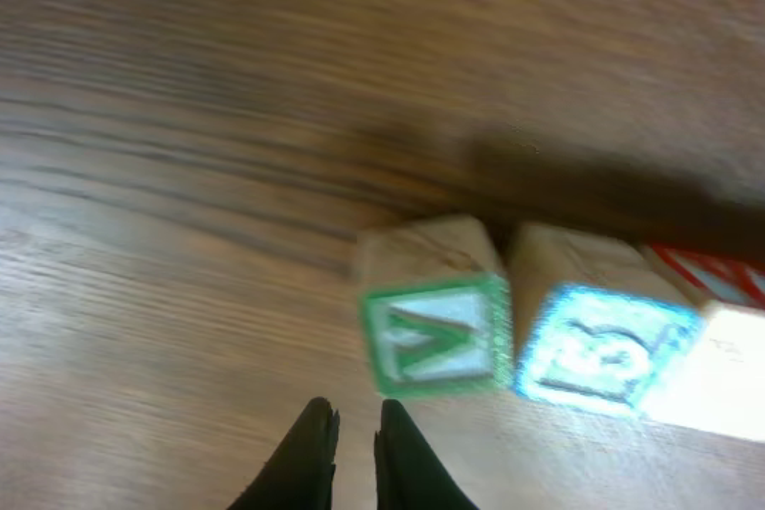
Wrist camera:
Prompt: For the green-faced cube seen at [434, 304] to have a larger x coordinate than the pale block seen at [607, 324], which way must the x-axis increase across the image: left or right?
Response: left

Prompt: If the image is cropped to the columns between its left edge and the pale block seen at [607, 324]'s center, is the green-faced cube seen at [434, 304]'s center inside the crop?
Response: yes

